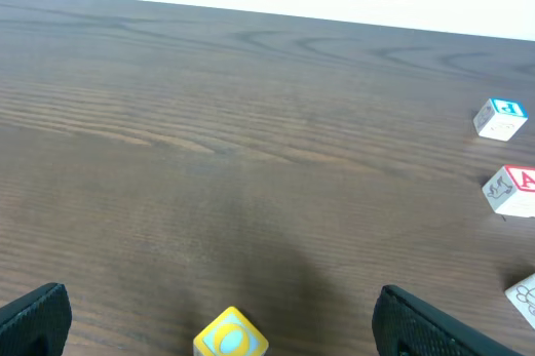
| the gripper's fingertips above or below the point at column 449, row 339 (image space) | above |
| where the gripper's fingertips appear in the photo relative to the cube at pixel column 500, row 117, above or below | below |
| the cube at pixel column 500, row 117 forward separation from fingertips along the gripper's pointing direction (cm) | 26 |
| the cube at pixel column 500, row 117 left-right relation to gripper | right |
